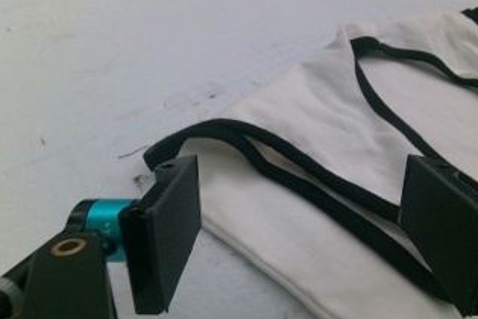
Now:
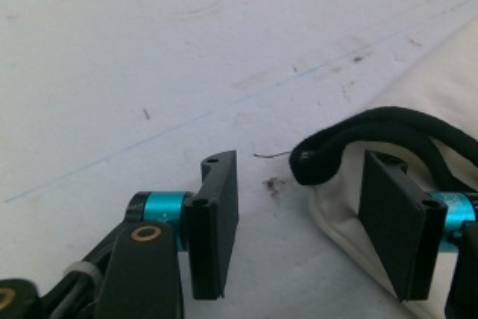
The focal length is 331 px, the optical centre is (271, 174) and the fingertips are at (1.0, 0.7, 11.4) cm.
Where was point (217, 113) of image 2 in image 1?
[101, 137]
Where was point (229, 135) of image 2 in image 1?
[109, 151]
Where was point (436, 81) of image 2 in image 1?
[254, 102]
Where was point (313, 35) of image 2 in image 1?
[181, 82]
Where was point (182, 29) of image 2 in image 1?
[78, 83]
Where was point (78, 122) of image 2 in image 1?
out of view
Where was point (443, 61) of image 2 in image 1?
[262, 90]
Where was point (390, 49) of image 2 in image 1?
[238, 88]
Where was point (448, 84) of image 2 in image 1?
[262, 103]
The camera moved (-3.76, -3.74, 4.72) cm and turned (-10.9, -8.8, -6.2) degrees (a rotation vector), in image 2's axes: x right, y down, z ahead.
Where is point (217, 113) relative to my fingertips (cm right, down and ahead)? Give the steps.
Match in image 1: (101, 137)
Lens distortion: small
Without the rotation = (101, 137) rotated by (10.9, 8.8, 6.2) degrees = (163, 60)
Parallax in x = 163 − 217 = -54 px
Pixels from centre = 163 − 271 = -108 px
Depth = (focal length × move right − pixels from centre × move ahead) ÷ parallax = (331 × (-3.76) − (-108) × 4.72) ÷ (-54) = (-1244.56 − (-509.76)) ÷ (-54) = -734.8 ÷ (-54) = 13.6 cm
Right of the camera = (x − centre x) × depth ÷ focal length = (217 − 271) × 13.6 ÷ 331 = -2.2 cm
Down from the camera = (y − centre y) × depth ÷ focal length = (113 − 174) × 13.6 ÷ 331 = -2.5 cm
From the fingertips = (right, down, depth) − fingertips = (-2.2, -2.5, 13.6) − (1.0, 0.7, 11.4) = (-3.2, -3.2, 2.2) cm
Between the fingers? no
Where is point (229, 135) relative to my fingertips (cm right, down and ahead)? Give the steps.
Match in image 1: (109, 151)
Lens distortion: small
Without the rotation = (109, 151) rotated by (10.9, 8.8, 6.2) degrees = (170, 75)
Parallax in y = 75 − 135 = -60 px
Pixels from centre = 75 − 174 = -99 px
Depth = (focal length × move down − pixels from centre × move ahead) ÷ parallax = (331 × (-3.74) − (-99) × 4.72) ÷ (-60) = (-1237.94 − (-467.28)) ÷ (-60) = -770.66 ÷ (-60) = 12.8 cm
Right of the camera = (x − centre x) × depth ÷ focal length = (229 − 271) × 12.8 ÷ 331 = -1.6 cm
Down from the camera = (y − centre y) × depth ÷ focal length = (135 − 174) × 12.8 ÷ 331 = -1.5 cm
From the fingertips = (right, down, depth) − fingertips = (-1.6, -1.5, 12.8) − (1.0, 0.7, 11.4) = (-2.6, -2.2, 1.4) cm
Between the fingers? no
